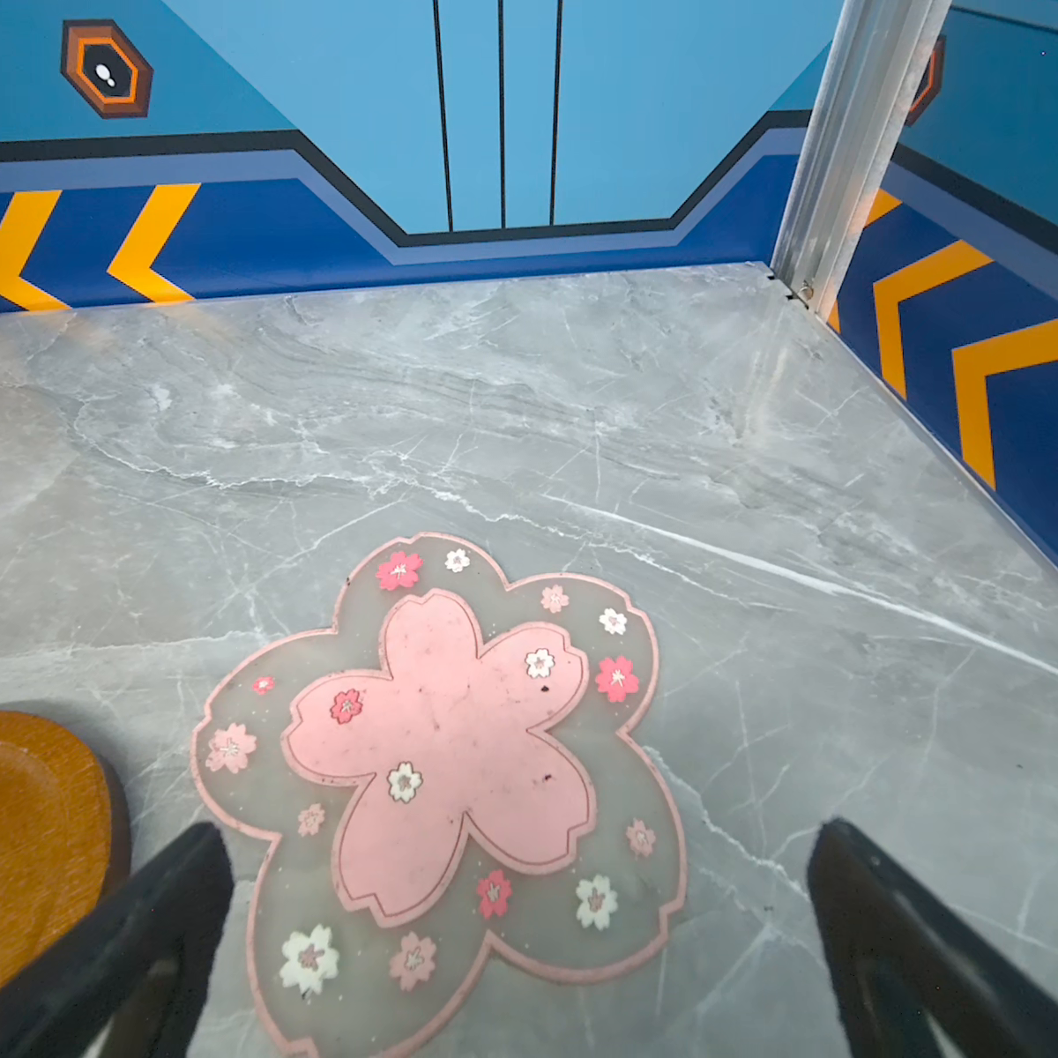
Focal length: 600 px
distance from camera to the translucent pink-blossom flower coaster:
185 mm.
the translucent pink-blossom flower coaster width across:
115 mm.
